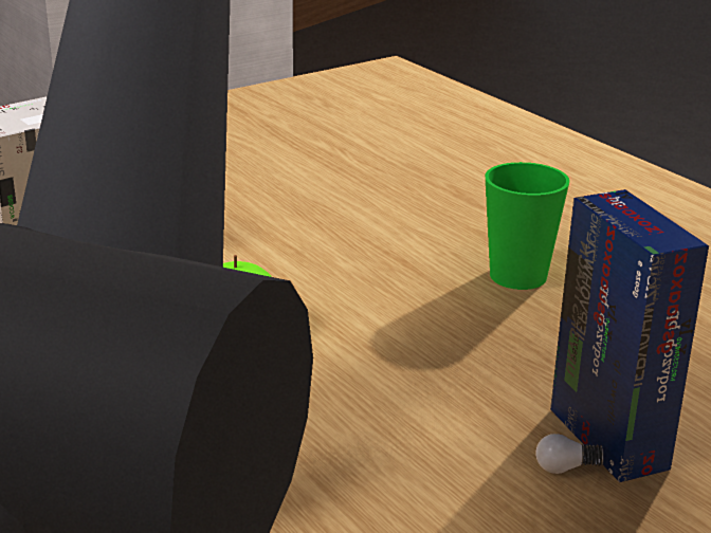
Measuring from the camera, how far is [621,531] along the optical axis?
72.9cm

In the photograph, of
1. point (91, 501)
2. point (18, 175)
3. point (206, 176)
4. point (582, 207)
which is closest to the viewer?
point (91, 501)

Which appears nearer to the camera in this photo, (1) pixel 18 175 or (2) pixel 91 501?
(2) pixel 91 501

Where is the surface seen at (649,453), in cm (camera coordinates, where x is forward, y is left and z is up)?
(76.8, -19.0, -12.1)

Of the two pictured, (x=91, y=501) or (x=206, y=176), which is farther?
(x=206, y=176)

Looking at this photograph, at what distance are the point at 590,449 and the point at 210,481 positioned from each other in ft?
1.58

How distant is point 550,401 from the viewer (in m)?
0.85

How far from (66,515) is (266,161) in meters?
0.94

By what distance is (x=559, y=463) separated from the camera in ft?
2.51

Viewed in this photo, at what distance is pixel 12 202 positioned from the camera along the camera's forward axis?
35.43 inches

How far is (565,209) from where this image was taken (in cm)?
115.2

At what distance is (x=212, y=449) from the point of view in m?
0.33

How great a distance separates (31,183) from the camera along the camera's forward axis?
422mm

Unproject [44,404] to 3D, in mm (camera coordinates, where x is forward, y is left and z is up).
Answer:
(325, 87, -38)

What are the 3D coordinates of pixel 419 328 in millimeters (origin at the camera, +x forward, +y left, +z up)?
(944, -51, -50)

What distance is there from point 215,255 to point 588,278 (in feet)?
1.33

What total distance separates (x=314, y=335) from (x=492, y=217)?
183 mm

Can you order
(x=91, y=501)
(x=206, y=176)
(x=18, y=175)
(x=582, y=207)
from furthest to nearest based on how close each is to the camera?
(x=18, y=175)
(x=582, y=207)
(x=206, y=176)
(x=91, y=501)

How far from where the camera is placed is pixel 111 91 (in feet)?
1.44

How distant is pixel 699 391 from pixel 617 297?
0.17m

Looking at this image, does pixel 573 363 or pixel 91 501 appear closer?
pixel 91 501

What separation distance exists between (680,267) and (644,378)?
0.252 ft

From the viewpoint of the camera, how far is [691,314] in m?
0.73
